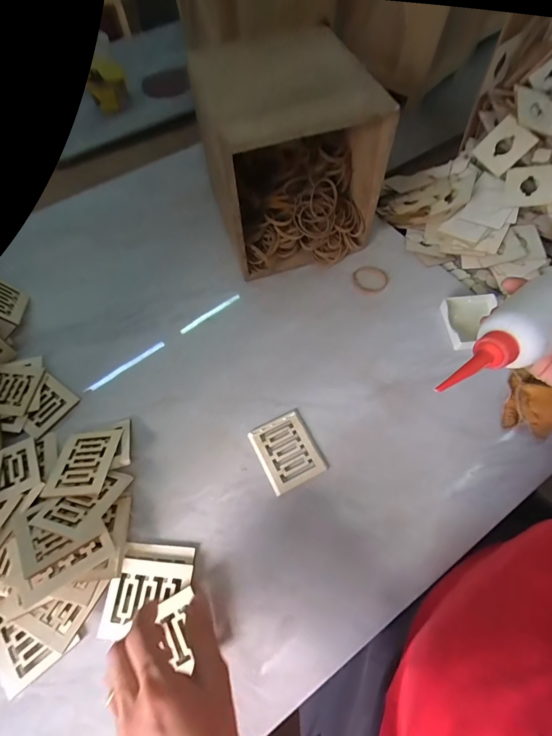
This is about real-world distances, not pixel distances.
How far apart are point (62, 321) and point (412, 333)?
1.699ft

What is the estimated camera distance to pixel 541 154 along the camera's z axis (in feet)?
1.61

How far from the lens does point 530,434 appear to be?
41.2 cm

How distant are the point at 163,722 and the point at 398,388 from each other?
383 mm

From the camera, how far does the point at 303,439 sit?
0.42 metres

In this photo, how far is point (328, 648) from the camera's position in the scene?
1.101 ft

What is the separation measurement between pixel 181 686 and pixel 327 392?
12.24 inches

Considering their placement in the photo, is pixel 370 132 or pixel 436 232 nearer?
pixel 370 132

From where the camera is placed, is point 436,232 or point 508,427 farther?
point 436,232

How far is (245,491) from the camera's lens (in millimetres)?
399

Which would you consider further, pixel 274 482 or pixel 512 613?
pixel 274 482

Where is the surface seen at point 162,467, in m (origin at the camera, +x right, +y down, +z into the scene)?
(-0.134, 0.118, 0.418)

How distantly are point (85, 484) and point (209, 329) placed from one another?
24.2 centimetres

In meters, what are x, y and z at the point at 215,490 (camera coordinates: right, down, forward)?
(-0.069, 0.139, 0.401)

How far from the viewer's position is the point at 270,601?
1.167 ft

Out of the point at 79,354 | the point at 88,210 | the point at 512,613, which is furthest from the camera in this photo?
the point at 88,210

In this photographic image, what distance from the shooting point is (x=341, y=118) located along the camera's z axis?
19.43 inches

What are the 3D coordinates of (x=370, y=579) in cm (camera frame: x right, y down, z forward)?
(9.7, 21.6, 36.1)

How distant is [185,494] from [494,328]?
35.0cm

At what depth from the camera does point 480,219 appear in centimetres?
53.5

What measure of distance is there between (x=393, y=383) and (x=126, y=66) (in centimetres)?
97.6

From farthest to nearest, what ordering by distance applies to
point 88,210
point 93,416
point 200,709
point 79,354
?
point 88,210
point 79,354
point 93,416
point 200,709

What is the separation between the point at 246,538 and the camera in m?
0.38
